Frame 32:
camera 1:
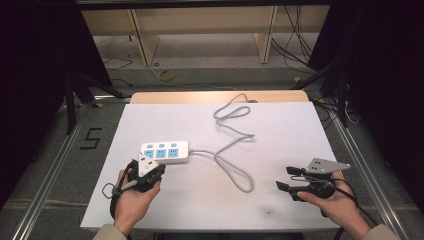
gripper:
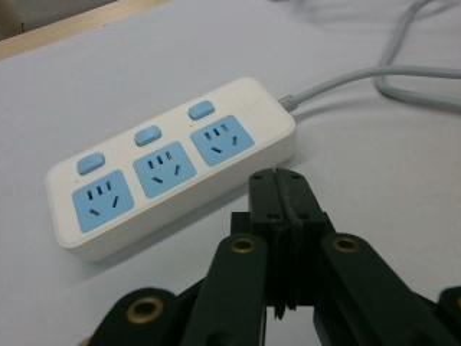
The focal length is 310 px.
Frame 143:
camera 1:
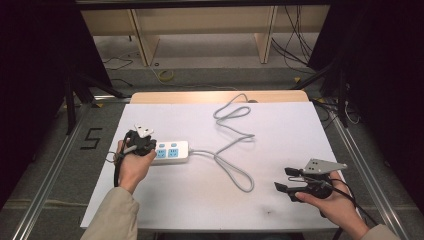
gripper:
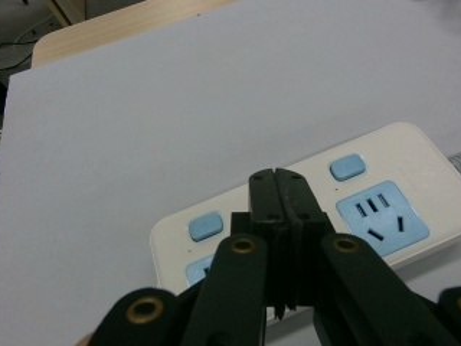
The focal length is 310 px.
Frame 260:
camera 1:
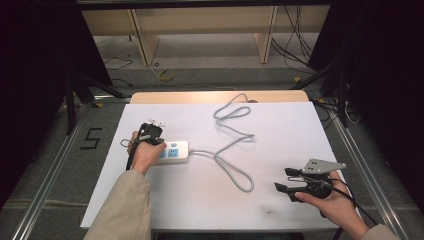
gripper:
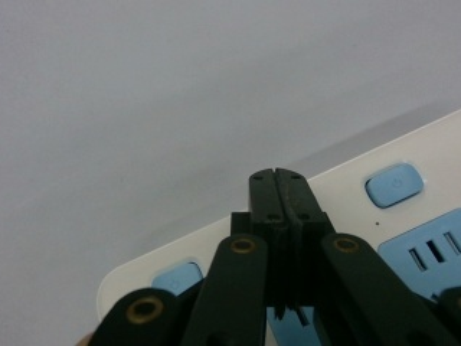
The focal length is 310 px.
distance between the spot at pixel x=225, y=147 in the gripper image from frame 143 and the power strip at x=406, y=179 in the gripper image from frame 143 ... 12.2cm
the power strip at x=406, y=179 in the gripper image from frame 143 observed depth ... 15.9cm
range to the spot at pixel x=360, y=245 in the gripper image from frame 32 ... 7.0cm
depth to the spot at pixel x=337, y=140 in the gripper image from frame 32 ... 23.3cm
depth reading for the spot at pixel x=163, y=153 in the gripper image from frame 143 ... 23.8cm
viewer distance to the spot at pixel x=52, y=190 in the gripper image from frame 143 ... 24.0cm
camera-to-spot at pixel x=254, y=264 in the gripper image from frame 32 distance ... 6.5cm
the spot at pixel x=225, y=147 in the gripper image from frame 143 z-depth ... 23.0cm
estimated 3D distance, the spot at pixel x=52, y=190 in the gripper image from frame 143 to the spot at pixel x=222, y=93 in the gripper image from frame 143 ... 15.0cm
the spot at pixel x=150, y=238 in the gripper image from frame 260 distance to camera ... 15.2cm
